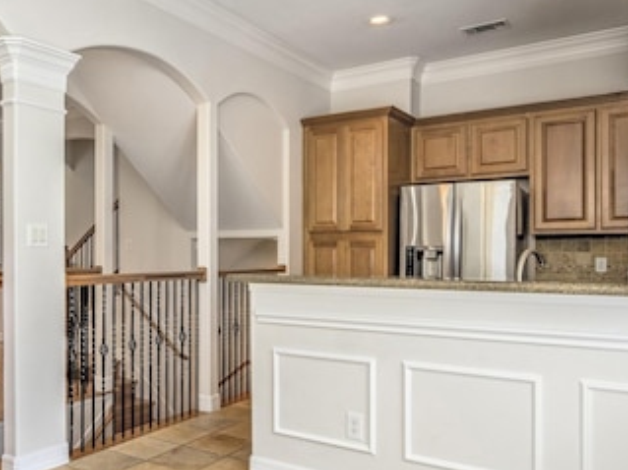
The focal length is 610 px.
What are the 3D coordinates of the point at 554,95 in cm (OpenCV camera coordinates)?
(192, -113, 556)

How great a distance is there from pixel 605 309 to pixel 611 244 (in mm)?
3011

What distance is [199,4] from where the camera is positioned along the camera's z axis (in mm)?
4170

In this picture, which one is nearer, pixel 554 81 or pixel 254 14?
pixel 254 14

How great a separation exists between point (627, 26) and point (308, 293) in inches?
146

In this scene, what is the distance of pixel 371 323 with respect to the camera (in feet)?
9.24

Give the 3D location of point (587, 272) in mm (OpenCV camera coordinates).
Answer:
(2090, 312, 5232)

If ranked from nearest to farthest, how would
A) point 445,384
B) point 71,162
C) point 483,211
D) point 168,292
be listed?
point 445,384, point 168,292, point 483,211, point 71,162

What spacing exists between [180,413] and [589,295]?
3.27m

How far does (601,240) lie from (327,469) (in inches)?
130

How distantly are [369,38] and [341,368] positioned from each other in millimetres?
3136

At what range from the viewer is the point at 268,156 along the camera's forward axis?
541cm

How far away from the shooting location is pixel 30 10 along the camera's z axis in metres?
3.01

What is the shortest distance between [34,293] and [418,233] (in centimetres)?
325

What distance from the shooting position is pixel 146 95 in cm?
510

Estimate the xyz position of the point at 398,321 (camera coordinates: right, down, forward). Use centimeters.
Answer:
(35, 38, 276)

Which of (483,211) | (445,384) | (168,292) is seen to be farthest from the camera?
(483,211)

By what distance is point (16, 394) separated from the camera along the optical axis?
2.89 m

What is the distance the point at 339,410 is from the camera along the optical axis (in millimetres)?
2889

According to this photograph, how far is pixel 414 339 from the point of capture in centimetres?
273

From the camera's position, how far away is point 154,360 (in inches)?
230

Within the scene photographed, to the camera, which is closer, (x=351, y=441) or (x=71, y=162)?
(x=351, y=441)

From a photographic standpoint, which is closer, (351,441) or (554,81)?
(351,441)
